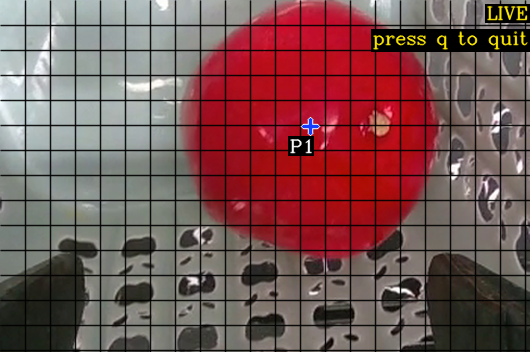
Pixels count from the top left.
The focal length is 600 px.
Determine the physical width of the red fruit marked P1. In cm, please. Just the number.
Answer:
7.4
